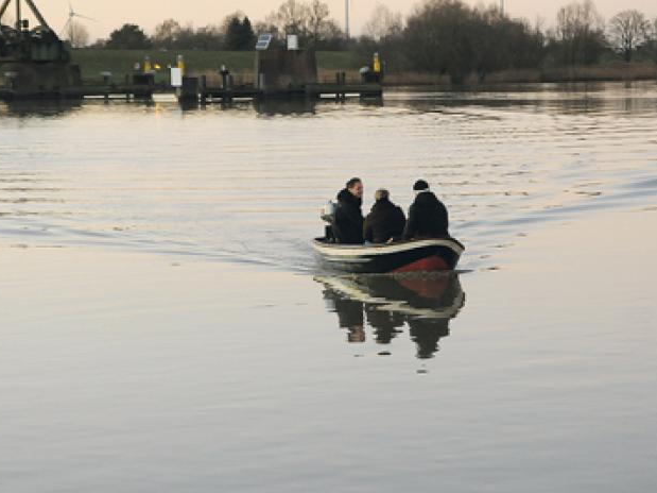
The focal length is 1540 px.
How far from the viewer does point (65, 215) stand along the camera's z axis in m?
35.4

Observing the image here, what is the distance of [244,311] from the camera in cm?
2107

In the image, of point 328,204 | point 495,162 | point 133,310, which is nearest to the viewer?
point 133,310

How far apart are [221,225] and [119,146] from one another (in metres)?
29.7

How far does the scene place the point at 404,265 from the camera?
79.9 feet

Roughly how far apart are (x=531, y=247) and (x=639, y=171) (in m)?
17.1

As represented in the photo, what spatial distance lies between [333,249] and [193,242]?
5654 millimetres

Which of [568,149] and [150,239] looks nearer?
[150,239]

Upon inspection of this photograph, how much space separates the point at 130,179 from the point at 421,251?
75.2 feet

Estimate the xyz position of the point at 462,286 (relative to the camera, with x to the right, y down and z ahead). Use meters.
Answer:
(2.03, 0.61, 23.39)

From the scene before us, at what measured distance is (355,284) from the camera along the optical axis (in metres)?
24.3

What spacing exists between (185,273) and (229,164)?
82.7 ft

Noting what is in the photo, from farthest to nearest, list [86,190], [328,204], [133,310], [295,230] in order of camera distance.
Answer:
1. [86,190]
2. [295,230]
3. [328,204]
4. [133,310]

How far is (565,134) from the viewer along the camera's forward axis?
208 ft

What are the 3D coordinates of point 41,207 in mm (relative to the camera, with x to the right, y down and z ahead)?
(-6876, -930, 37173)

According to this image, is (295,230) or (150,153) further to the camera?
(150,153)

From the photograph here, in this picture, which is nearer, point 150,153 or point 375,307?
point 375,307

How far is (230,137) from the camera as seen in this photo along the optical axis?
66196 mm

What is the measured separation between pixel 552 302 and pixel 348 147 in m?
37.2

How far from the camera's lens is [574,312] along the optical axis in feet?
66.1

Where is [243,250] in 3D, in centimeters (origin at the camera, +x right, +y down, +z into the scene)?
(-158, 7, 2868)

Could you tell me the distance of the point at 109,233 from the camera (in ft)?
104

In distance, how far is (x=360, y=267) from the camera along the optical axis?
24.7 m
